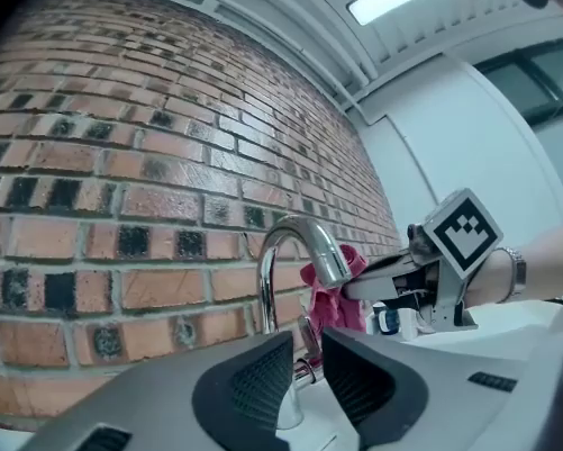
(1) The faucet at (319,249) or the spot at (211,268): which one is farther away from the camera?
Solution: the spot at (211,268)
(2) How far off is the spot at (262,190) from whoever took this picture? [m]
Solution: roughly 0.382 m
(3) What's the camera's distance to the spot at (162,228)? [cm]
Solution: roughly 22.5 cm
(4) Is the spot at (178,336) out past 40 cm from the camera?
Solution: no
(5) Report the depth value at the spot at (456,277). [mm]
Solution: roughly 107 mm
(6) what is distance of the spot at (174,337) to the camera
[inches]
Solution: roughly 6.9 in
